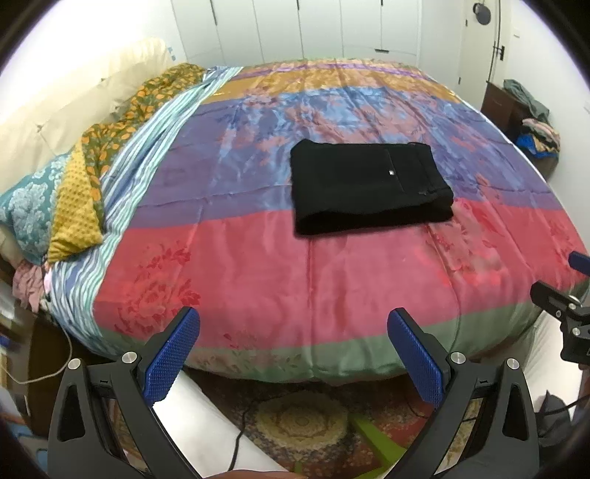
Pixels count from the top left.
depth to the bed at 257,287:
12.4 inches
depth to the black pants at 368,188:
14.7 inches
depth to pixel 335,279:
12.2 inches
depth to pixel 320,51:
63.0 inches
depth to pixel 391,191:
14.0 inches
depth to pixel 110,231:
17.5 inches
